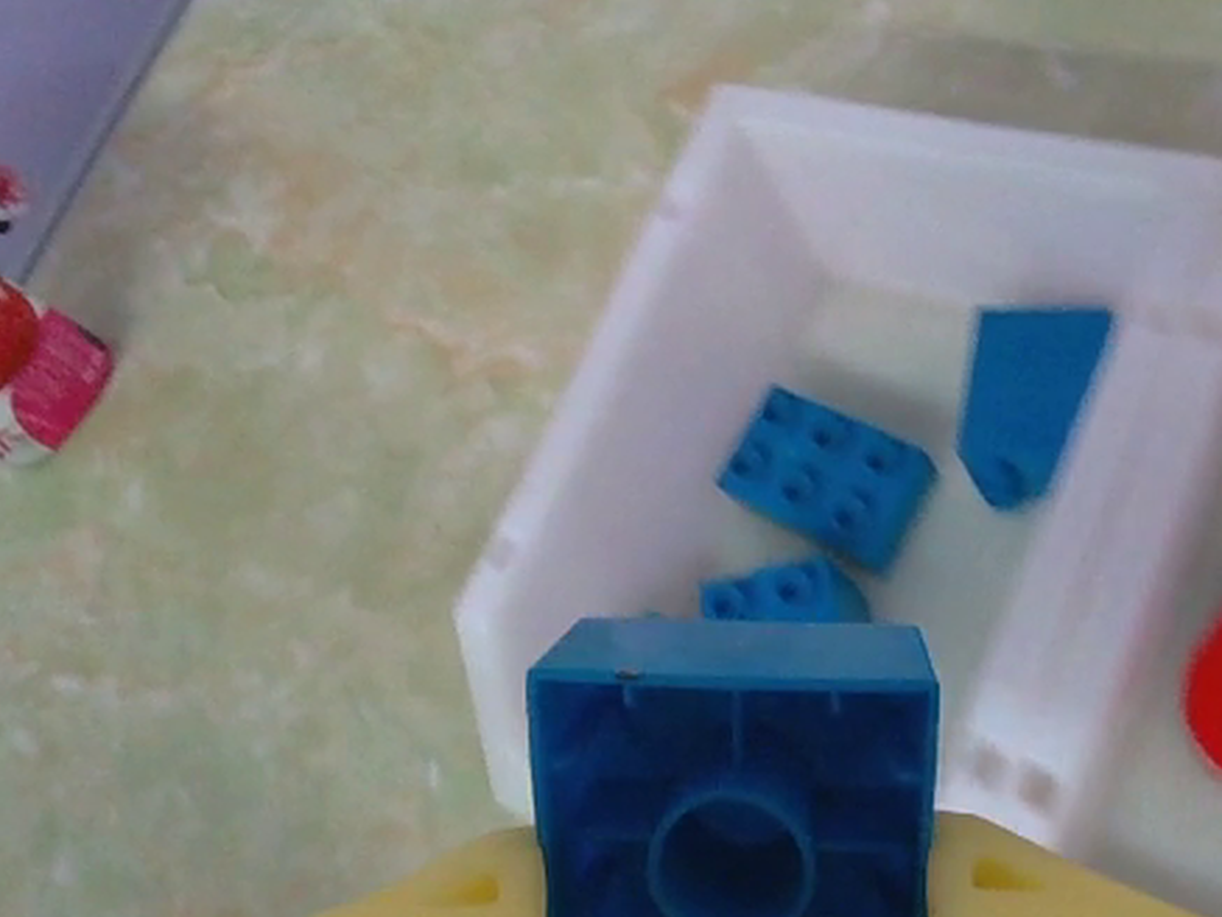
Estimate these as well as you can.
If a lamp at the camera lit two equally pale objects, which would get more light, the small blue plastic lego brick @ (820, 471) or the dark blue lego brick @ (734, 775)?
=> The dark blue lego brick.
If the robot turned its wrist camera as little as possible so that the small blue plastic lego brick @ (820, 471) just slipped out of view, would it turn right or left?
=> Left.
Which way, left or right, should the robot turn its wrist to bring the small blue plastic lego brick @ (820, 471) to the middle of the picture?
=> Right.
